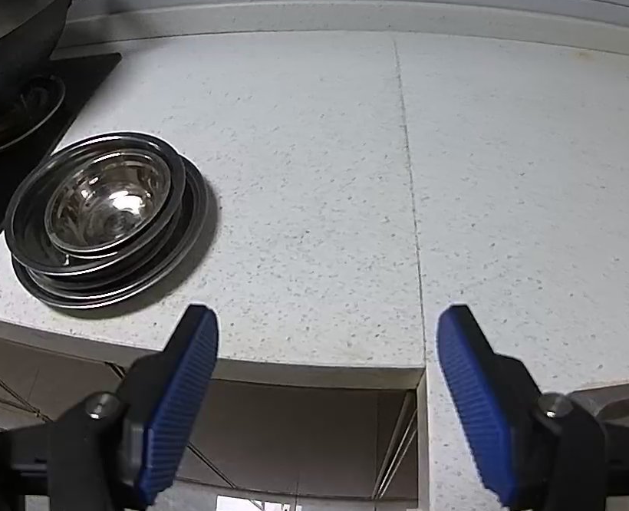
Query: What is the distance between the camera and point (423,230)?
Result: Close to 42.4 centimetres.
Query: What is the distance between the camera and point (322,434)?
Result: Close to 57.3 centimetres.
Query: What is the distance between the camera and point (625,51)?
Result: Close to 64.2 centimetres.
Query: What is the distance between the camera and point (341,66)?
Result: Close to 61.4 centimetres.
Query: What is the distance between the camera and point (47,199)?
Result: Close to 41.0 centimetres.
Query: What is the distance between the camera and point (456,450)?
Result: Close to 29.7 centimetres.
